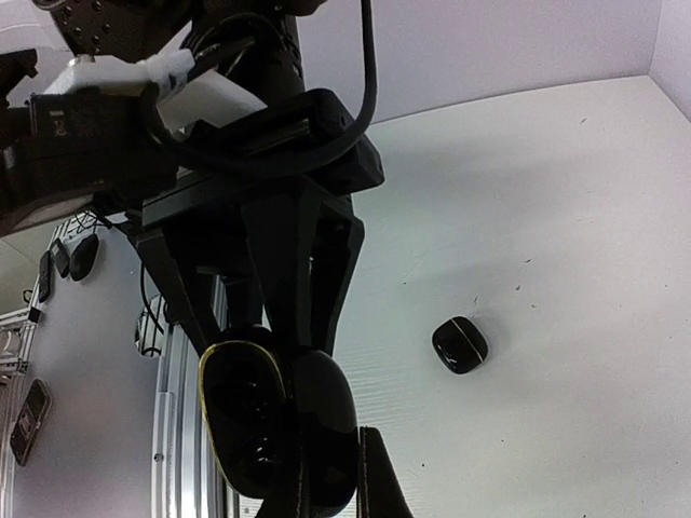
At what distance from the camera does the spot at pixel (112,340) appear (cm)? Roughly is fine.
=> 50 cm
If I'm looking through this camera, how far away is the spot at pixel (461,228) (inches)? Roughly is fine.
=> 16 in
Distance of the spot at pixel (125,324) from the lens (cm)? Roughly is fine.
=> 51 cm
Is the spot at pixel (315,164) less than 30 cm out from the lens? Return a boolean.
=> True
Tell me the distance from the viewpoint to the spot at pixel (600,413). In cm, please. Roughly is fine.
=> 26 cm
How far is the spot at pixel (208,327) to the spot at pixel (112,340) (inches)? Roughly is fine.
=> 19 in
